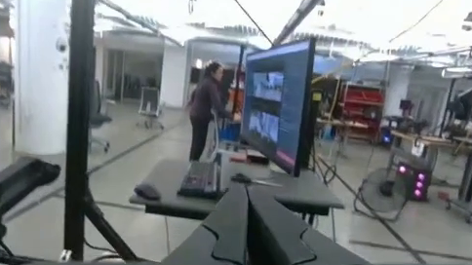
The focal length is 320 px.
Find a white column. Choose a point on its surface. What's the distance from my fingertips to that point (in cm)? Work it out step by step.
Where the fingertips would meet: at (246, 198), depth: about 10.9 cm
White column: at (175, 71), depth: about 531.3 cm
Ahead = object depth - fingertip depth = 531.3 - 10.9 = 520.4 cm
Right of the fingertips: about -69.7 cm
Down from the fingertips: about -124.5 cm
Total distance = sqrt(ahead^2 + right^2 + down^2) = sqrt(520.4^2 + (-69.7)^2 + (-124.5)^2) = 539.6 cm
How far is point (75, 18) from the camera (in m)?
0.643
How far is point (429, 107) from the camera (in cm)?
496.8
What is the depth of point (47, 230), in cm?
260.5
